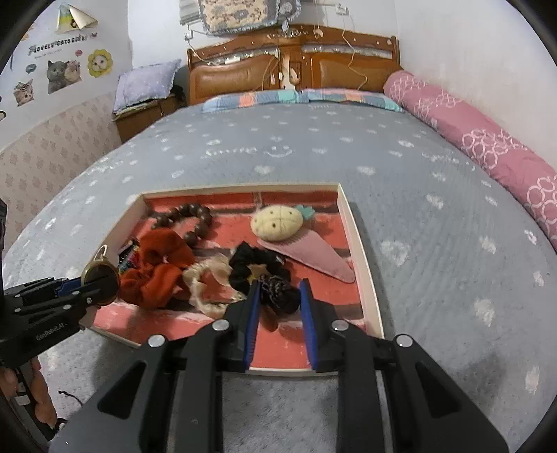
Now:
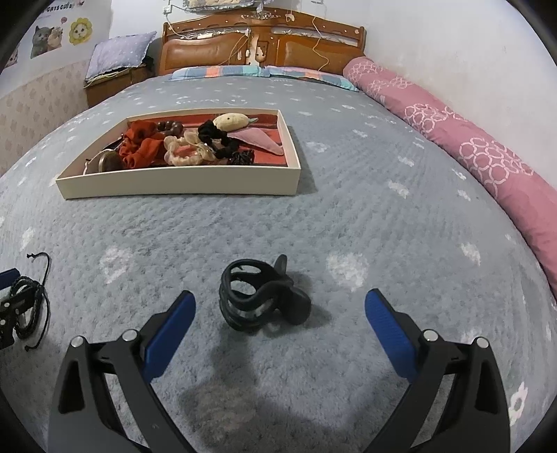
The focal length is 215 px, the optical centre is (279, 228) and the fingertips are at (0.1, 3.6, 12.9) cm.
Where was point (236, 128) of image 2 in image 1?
[286, 237]
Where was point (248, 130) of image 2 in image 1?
[304, 240]
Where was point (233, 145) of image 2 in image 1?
[287, 274]
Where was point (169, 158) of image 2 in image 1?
[197, 305]
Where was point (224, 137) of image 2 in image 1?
[270, 262]
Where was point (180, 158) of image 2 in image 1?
[212, 307]
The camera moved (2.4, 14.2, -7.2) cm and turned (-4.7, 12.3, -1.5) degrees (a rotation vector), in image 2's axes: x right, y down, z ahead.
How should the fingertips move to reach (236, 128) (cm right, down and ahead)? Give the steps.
Match in image 1: (286, 237)
Lens distortion: too large to triangulate
Depth ~ 29.4 cm
Right of the camera ~ -6.4 cm
Down from the camera ~ -15.1 cm
From the fingertips = (right, down, depth) - fingertips = (-6.4, -15.1, 29.4) - (0.1, 3.6, 12.9) = (-6.5, -18.7, 16.5) cm
Is that point where the fingertips would close? no
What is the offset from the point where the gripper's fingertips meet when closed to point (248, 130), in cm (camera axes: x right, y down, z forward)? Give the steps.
Match in image 1: (304, 240)
Lens distortion: too large to triangulate
Depth ~ 29.7 cm
Right of the camera ~ -4.6 cm
Down from the camera ~ -14.7 cm
From the fingertips = (right, down, depth) - fingertips = (-4.6, -14.7, 29.7) - (0.1, 3.6, 12.9) = (-4.7, -18.3, 16.8) cm
Is that point where the fingertips would close? no
